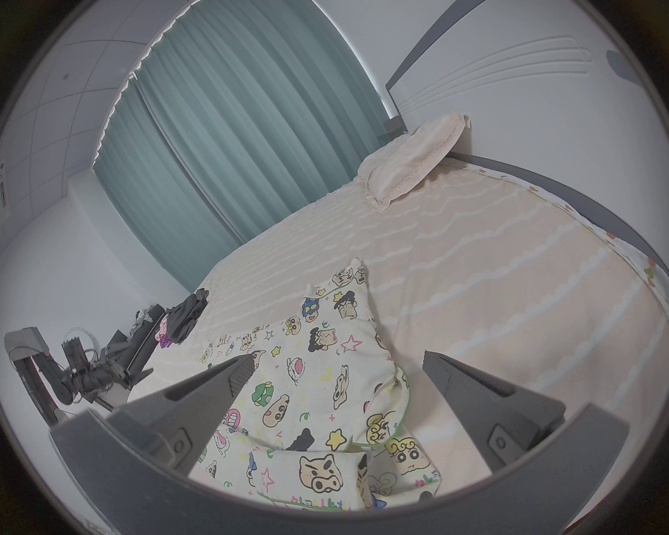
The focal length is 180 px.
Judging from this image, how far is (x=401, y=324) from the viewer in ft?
0.76

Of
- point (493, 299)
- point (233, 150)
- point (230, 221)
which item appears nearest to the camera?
point (493, 299)

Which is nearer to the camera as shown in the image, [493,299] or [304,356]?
[493,299]

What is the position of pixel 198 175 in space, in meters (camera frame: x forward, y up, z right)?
(1.332, 0.872, -1.274)

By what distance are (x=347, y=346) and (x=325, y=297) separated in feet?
0.50

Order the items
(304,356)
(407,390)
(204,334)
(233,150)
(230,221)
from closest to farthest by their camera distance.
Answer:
(407,390), (304,356), (204,334), (233,150), (230,221)

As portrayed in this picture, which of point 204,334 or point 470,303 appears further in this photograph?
point 204,334

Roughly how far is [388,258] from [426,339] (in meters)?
0.19

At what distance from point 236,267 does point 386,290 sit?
0.97 metres

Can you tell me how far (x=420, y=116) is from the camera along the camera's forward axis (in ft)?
2.07

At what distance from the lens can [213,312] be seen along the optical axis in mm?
664

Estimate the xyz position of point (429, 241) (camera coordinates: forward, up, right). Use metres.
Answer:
(0.322, 0.050, 0.184)

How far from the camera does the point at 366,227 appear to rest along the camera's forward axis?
49.7cm

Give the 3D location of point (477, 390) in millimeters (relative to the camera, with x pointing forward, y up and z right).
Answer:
(47, -45, 53)

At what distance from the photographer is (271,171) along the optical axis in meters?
1.36

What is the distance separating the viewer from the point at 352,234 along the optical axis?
50.9 cm

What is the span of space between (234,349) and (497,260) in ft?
1.86

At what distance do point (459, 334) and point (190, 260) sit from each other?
257.4cm

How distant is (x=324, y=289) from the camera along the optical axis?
0.38 meters

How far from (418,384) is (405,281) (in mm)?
161

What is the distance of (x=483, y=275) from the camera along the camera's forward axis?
0.691ft

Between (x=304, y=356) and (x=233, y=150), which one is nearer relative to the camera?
(x=304, y=356)

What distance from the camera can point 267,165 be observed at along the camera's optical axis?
1332 mm
